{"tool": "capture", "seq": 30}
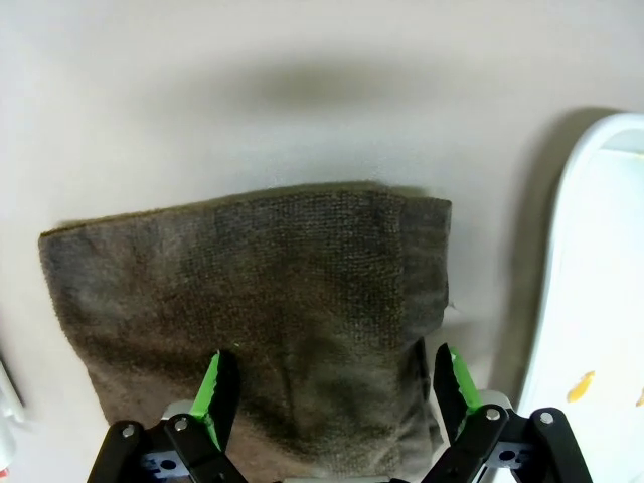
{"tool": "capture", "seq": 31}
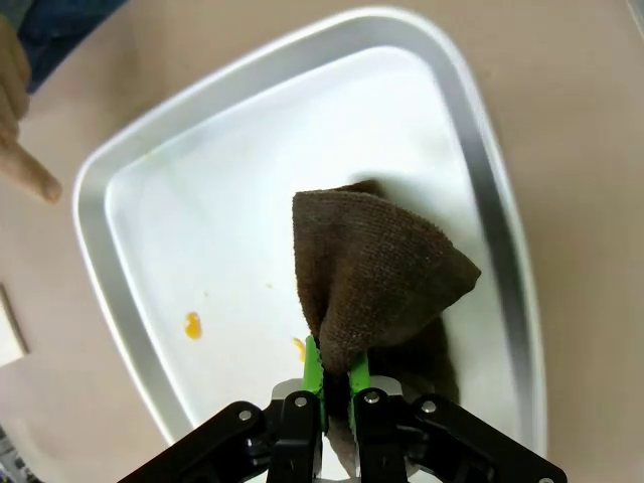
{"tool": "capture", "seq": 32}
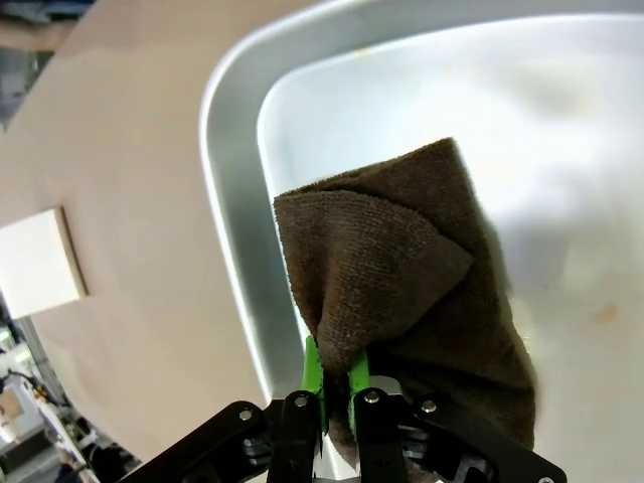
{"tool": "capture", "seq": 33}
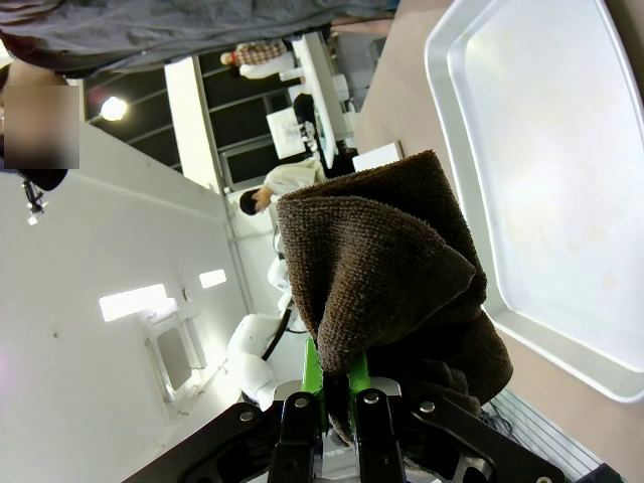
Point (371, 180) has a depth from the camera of 13.1 cm.
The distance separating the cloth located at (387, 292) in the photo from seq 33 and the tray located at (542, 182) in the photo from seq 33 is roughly 26.6 cm.
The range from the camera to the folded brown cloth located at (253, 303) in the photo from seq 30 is 13.4 cm.
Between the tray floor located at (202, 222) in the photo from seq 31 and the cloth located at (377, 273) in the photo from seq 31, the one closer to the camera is the cloth.
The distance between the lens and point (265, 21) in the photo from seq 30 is 11.6 cm.
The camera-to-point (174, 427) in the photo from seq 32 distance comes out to 35.4 cm.
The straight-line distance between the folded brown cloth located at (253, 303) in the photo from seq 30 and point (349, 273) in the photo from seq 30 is 3.8 cm.
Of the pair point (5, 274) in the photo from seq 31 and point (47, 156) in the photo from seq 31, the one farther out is point (5, 274) in the photo from seq 31.
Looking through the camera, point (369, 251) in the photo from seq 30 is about 12.3 cm away.
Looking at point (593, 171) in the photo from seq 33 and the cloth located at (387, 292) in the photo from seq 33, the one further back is point (593, 171) in the photo from seq 33.
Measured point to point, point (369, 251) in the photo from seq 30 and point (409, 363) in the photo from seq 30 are 5.3 cm apart.
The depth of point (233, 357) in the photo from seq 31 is 26.2 cm.
